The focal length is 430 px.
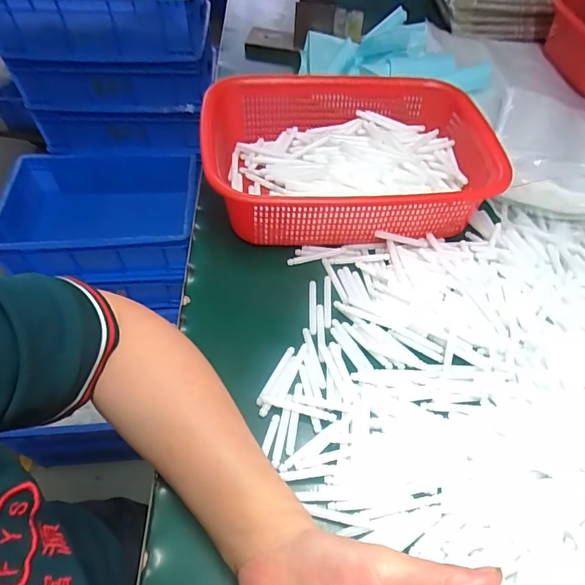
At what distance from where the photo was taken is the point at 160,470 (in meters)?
0.263

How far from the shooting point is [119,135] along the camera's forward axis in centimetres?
106.1

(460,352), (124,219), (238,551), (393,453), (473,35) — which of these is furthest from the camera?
(124,219)

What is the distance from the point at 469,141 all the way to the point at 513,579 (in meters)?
0.429

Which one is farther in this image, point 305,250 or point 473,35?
point 473,35

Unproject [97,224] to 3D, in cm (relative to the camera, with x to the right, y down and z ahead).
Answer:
(-49.1, -16.2, 113.8)

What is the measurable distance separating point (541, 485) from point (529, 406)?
57mm

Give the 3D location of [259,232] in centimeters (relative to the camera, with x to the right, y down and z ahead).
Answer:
(-3.1, -5.3, 42.2)

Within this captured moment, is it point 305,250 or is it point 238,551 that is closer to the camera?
point 238,551

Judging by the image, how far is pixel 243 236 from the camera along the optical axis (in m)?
0.432

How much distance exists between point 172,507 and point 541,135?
1.757 feet

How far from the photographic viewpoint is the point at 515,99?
58.3 cm

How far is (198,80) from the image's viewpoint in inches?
39.35

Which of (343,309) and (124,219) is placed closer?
(343,309)

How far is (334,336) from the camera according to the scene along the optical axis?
376 millimetres

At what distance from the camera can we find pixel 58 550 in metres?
0.212

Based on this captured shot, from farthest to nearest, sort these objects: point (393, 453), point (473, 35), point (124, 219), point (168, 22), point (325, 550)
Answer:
point (124, 219), point (168, 22), point (473, 35), point (393, 453), point (325, 550)

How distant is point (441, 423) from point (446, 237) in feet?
0.694

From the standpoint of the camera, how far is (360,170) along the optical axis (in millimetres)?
471

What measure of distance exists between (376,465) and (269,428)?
84mm

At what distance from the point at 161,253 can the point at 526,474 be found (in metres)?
0.810

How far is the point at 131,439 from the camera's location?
274 millimetres

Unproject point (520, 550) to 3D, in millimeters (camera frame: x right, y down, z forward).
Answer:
(151, 170, 258)
